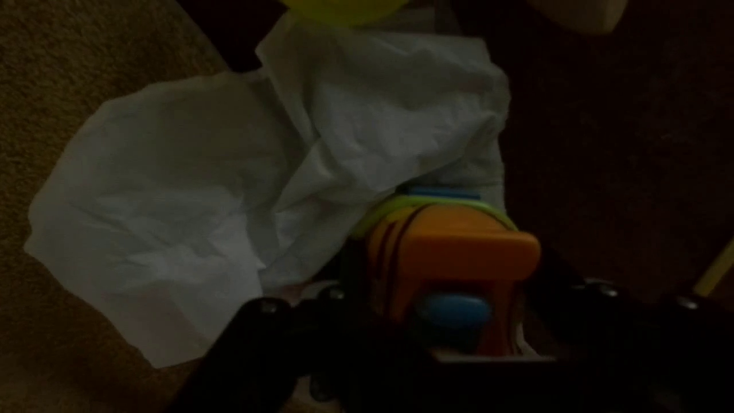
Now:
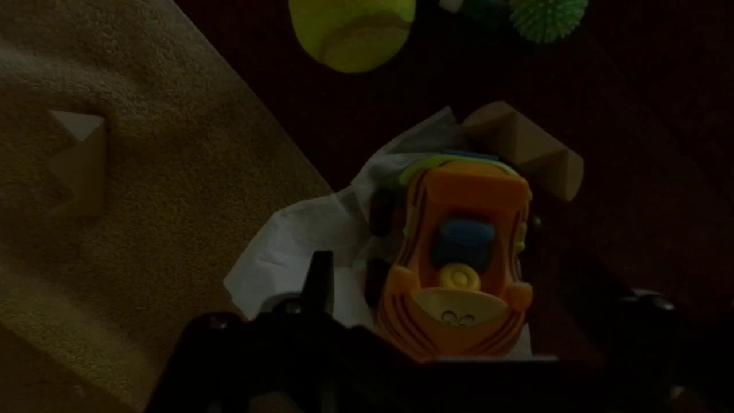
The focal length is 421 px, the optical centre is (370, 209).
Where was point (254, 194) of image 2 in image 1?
[91, 65]
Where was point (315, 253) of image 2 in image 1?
on the gripper
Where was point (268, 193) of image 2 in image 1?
[117, 62]
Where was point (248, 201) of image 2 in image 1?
[83, 79]
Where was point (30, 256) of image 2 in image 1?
out of view
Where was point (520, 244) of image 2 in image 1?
moved
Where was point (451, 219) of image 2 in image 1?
moved
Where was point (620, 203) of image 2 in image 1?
[660, 45]
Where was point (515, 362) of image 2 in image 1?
on the gripper
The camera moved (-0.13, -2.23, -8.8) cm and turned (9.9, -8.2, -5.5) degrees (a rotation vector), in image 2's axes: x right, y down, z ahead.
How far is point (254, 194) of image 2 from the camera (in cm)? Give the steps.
Same point in image 1: (91, 65)
Lens distortion: small
Corrected for the turn = (91, 65) rotated by (-9.9, 8.2, 5.5) degrees = (190, 130)
Disparity in x = 190 − 254 = -64 px
Pixels from centre = 190 − 370 = -180 px
Depth = (focal length × move right − pixels from centre × move ahead) / disparity = (421 × (-0.13) − (-180) × (-8.8)) / (-64) = (-54.73 − 1584) / (-64) = -1638.73 / (-64) = 25.6 cm
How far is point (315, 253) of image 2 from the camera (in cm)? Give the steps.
Same point in image 1: it moves with the camera, so can't triangulate
Estimated depth ≈ 15.2 cm
